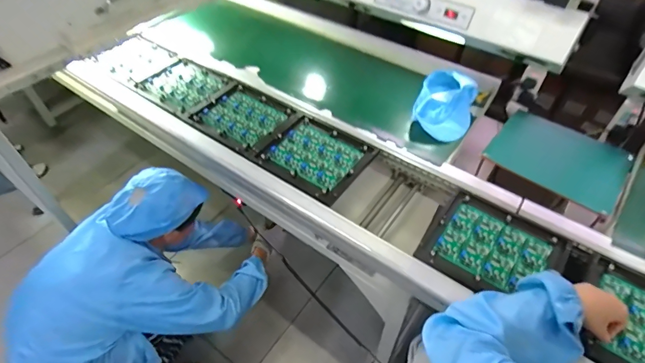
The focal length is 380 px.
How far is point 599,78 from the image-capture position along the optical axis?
1560 millimetres

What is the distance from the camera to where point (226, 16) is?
3.929ft

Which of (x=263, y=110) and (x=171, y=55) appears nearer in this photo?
(x=263, y=110)

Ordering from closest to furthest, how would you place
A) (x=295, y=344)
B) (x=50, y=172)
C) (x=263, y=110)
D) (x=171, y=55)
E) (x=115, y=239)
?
(x=115, y=239)
(x=263, y=110)
(x=171, y=55)
(x=295, y=344)
(x=50, y=172)

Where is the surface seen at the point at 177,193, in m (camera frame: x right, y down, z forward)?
(-0.359, 0.030, 0.943)

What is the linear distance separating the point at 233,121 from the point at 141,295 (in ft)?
1.599

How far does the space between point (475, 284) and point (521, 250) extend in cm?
13.4

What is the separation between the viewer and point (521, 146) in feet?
3.078

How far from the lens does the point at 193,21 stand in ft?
3.803

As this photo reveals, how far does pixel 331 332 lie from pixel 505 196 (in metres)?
0.788

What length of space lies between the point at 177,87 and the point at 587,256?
108.6 cm

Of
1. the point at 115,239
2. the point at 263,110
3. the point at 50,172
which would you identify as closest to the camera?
the point at 115,239

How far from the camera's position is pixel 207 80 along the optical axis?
3.711 feet

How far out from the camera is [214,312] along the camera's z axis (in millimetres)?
1022

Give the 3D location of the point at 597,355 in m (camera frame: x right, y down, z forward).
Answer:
(0.475, 0.299, 0.658)

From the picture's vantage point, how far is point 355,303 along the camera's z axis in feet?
4.635

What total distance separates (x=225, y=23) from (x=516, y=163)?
0.948 meters

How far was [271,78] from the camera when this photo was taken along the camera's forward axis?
56.09 inches

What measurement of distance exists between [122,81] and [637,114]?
133.5cm

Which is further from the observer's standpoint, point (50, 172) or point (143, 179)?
point (50, 172)

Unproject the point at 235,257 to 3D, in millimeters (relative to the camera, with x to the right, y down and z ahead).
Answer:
(-340, 299, 1499)

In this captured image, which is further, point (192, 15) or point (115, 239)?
point (192, 15)

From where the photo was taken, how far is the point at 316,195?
2.851 ft
